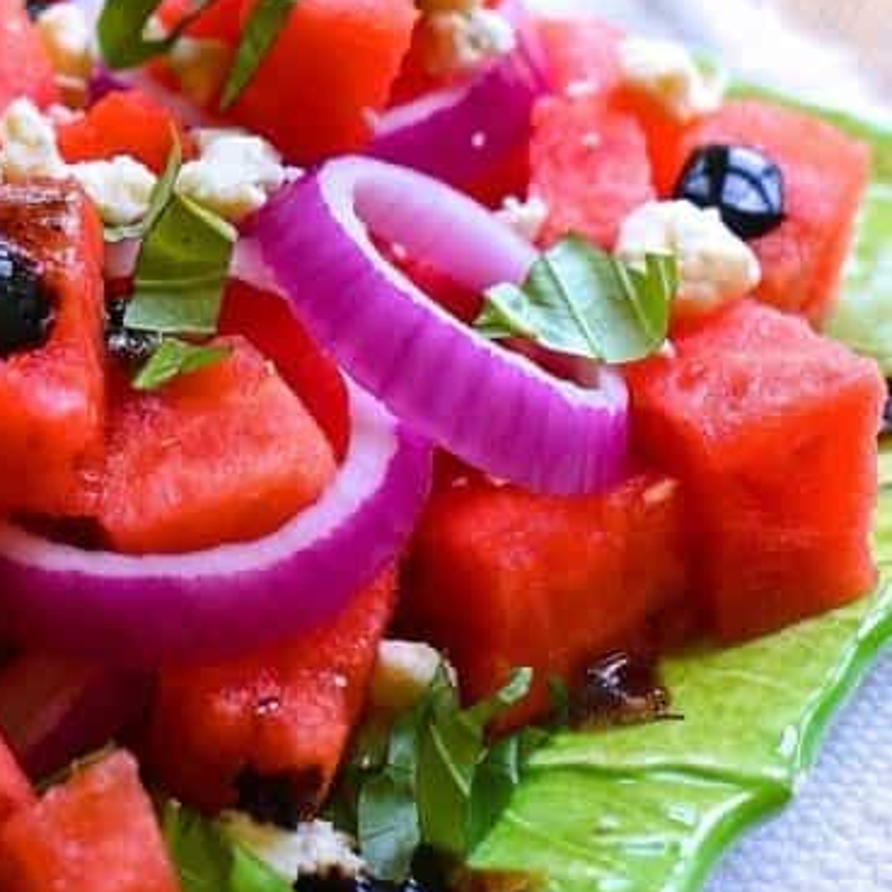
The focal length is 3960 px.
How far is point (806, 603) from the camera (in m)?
0.34
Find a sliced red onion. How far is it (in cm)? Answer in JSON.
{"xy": [204, 578], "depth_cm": 32.6}
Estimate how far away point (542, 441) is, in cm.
33.9
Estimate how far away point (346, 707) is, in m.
0.33
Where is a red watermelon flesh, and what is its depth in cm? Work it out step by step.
Position in the image: (767, 462)
Opposite edges: (731, 305), (798, 620)
Span in the image = sqrt((798 - 731)^2 + (620 - 305)^2) = 322 px
Real span ≈ 2.8 cm
Distance from the camera = focal length * real span / span in the image = 3960 * 2.8 / 322 = 34.4 cm
